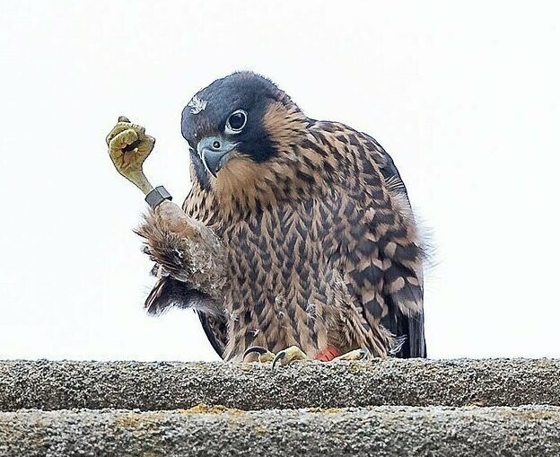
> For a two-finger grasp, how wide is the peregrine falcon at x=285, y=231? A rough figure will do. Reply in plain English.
About 158 mm, judging by the image.
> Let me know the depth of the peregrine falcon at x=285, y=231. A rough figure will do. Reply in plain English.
Its depth is about 887 mm.
